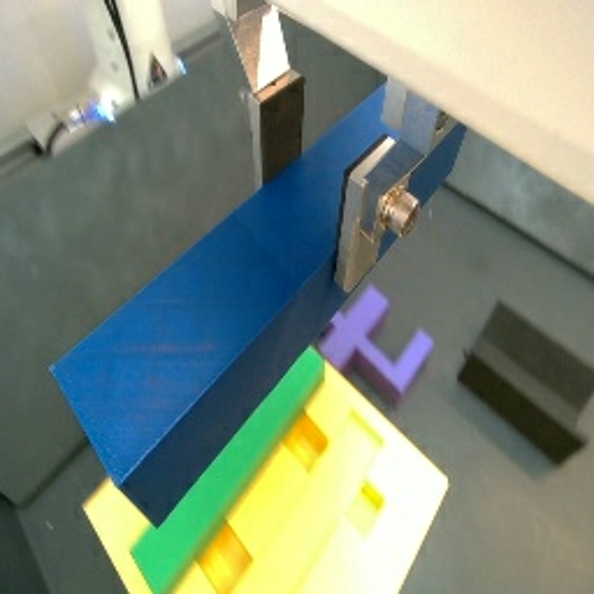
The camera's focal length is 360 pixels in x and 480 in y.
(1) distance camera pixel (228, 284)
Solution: 11.9 centimeters
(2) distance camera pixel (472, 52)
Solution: 5.2 centimeters
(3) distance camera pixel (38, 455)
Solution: 36.7 centimeters
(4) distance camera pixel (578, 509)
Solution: 36.2 centimeters
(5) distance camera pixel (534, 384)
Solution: 42.0 centimeters
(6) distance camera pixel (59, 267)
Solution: 37.5 centimeters
